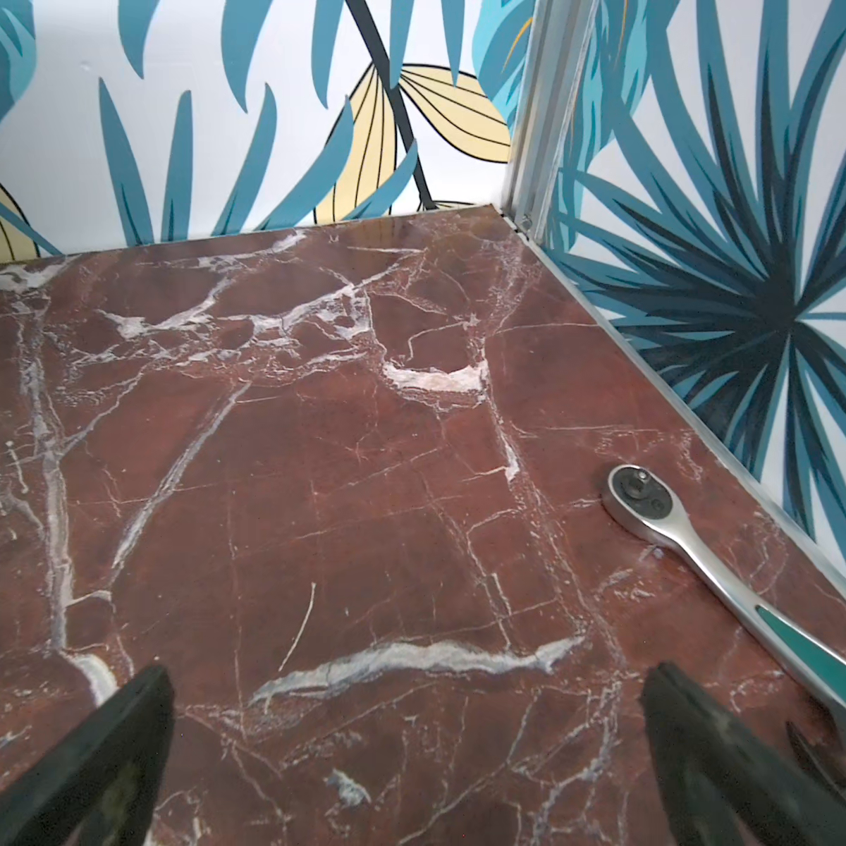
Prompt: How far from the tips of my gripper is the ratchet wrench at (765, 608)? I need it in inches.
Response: 7.2

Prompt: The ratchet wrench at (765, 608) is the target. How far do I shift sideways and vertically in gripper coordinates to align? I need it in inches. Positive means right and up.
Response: [5.8, -2.7]

